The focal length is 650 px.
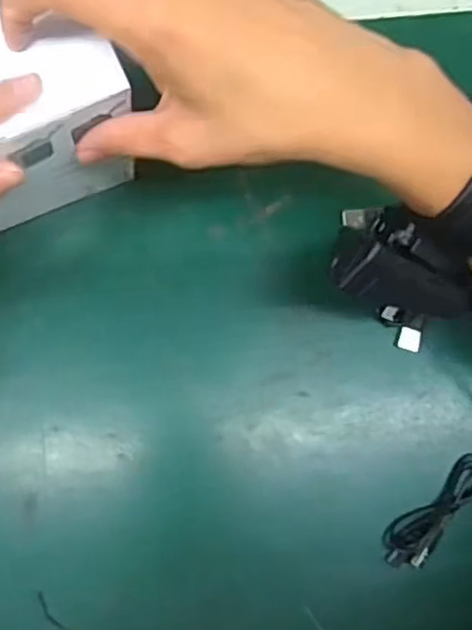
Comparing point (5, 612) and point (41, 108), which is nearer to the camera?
point (41, 108)

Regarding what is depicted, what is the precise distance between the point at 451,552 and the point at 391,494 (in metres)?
0.047

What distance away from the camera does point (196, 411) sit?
0.387m

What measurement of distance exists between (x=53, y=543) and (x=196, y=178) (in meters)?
0.235

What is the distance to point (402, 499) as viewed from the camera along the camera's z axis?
1.279ft

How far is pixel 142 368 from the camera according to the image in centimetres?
38.7

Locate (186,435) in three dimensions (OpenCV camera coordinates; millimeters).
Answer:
(-30, 72, 383)

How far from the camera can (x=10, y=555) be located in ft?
1.164

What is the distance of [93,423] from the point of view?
37.4 cm

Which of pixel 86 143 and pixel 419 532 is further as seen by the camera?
pixel 419 532

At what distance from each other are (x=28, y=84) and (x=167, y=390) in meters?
0.189

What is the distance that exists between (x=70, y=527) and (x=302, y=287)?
198mm

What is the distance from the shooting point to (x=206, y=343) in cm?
39.5

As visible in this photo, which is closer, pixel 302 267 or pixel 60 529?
pixel 60 529

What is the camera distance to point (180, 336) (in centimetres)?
39.4

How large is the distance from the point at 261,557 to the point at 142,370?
0.429 ft

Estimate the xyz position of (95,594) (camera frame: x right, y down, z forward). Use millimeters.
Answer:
(-81, 160, 359)

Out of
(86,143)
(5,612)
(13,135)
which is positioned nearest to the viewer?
(13,135)

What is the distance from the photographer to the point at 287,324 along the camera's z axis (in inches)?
15.61

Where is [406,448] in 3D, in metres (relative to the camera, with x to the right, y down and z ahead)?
(0.102, 0.081, 0.395)

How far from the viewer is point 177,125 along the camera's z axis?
0.280 meters

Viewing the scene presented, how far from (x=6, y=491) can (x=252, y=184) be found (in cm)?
23.6

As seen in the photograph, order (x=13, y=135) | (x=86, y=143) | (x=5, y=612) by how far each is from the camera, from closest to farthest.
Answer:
(x=13, y=135)
(x=86, y=143)
(x=5, y=612)
